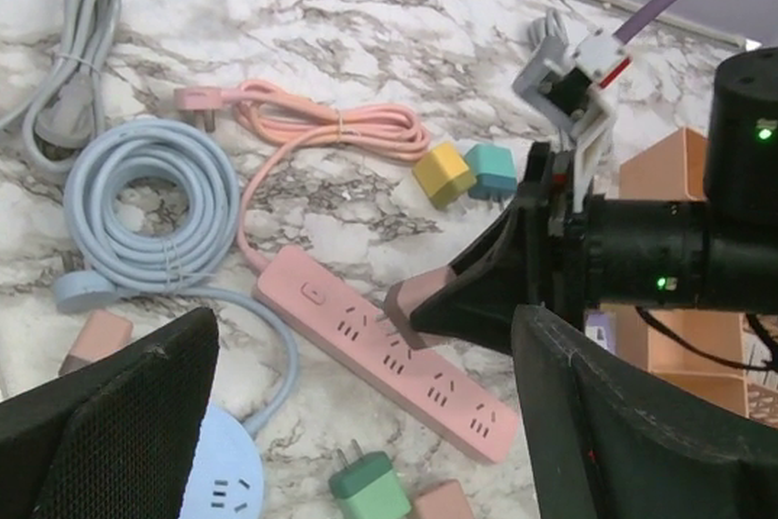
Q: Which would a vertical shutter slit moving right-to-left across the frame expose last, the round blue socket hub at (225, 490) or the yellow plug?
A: the round blue socket hub
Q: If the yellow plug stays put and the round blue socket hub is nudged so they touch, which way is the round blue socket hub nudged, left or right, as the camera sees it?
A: right
